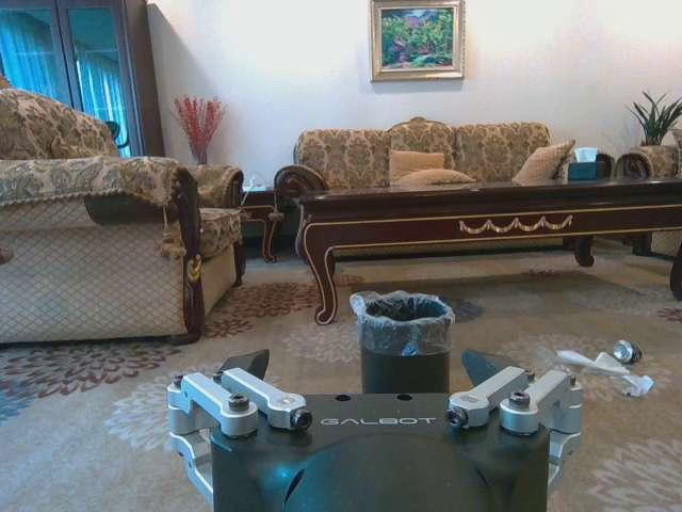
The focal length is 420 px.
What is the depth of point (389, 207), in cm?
162.1
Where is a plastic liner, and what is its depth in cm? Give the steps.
Location: (416, 331)
Endpoints: (358, 323), (452, 323)
Size in the image = 452 - 358 = 94 px
True size: about 21.3 cm
Distance from the camera = focal length * true size / size in the image = 420 * 21.3 / 94 = 95.2 cm
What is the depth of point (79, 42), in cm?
309.9
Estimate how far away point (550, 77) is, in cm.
362.4
